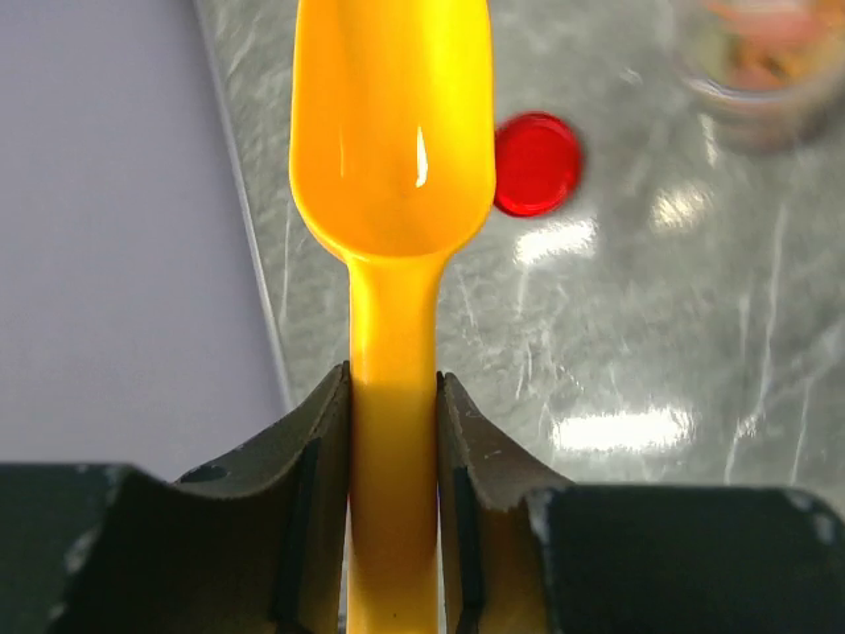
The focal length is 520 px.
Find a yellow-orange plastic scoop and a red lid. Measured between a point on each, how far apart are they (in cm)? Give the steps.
Yellow-orange plastic scoop: at (394, 171), depth ≈ 14.0 cm
Red lid: at (538, 151), depth ≈ 32.5 cm
Offset in the image plane ≈ 10.5 cm
Depth offset = 32.5 − 14.0 = 18.5 cm
Total distance = √(offset in the image plane² + depth offset²) = √(10.5² + 18.5²) = 21.3 cm
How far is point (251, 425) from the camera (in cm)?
48.7
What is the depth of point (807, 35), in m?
0.253
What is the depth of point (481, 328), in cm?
36.6
